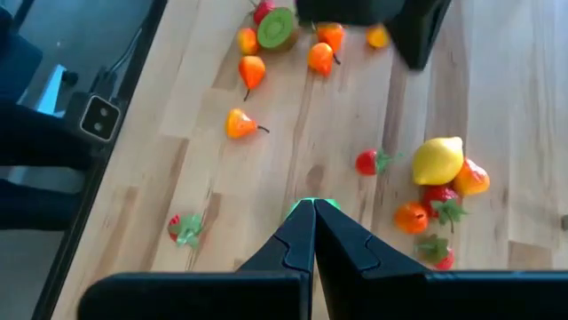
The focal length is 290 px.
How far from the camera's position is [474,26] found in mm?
343

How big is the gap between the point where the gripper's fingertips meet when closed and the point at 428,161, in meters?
0.205

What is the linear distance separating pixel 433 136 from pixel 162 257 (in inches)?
12.66

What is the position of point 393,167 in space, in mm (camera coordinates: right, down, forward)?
(112, 8, 308)

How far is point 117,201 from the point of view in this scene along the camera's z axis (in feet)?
1.076

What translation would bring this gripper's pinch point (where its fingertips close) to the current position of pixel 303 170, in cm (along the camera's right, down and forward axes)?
(0.5, -0.7, 20.8)

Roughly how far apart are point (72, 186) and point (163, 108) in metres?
1.164

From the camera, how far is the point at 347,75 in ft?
1.126

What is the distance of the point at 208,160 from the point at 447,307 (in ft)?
1.043

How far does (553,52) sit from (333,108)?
25.8 cm

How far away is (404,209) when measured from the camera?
0.278m

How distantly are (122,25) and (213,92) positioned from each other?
1483 mm

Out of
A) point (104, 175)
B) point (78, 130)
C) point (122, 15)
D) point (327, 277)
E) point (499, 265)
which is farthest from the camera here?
point (122, 15)

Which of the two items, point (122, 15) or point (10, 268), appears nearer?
point (10, 268)

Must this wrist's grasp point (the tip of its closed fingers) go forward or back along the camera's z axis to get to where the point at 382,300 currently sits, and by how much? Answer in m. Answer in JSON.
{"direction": "back", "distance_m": 0.062}

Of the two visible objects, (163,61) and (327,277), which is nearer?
(327,277)

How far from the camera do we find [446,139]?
11.15 inches

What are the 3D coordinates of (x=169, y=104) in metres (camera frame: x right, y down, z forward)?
(-0.150, -0.069, 0.356)

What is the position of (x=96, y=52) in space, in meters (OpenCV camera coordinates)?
(-0.981, -0.546, 1.437)

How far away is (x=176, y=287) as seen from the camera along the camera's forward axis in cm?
3.3

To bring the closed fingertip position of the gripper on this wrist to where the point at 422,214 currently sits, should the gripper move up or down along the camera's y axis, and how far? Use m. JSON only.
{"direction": "down", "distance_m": 0.033}

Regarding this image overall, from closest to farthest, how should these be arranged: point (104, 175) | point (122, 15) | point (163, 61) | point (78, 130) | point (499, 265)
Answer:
point (499, 265) < point (78, 130) < point (104, 175) < point (163, 61) < point (122, 15)

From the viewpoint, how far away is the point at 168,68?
0.370 meters

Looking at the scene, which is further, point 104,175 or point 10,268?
point 10,268

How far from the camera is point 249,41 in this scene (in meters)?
0.343

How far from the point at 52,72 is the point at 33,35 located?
1.118ft

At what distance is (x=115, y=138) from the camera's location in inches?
13.77
